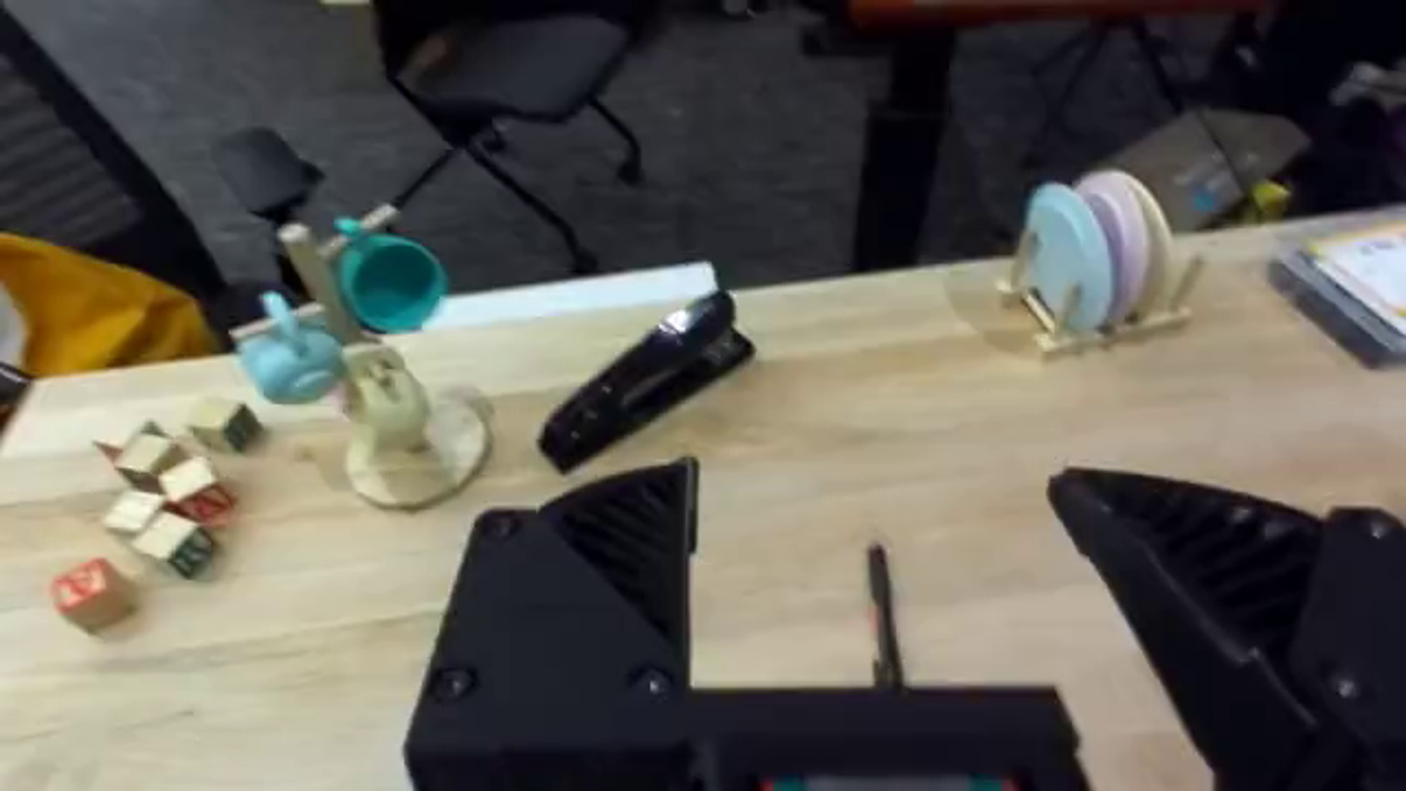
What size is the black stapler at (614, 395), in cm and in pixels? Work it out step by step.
Actual span ≈ 17.2 cm
Edges: (538, 444), (733, 321)
Span in the image = √((733 - 538)² + (444 - 321)²) = 231 px
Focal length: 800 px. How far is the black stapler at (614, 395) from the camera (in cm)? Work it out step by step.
Distance from the camera = focal length × actual span / span in the image = 800 × 17.2 / 231 = 59.6 cm
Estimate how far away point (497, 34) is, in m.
2.13
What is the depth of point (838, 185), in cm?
235.4
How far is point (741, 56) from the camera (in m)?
2.93
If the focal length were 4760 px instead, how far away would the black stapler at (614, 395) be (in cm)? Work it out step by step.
Distance from the camera = focal length × actual span / span in the image = 4760 × 17.2 / 231 = 354.4 cm
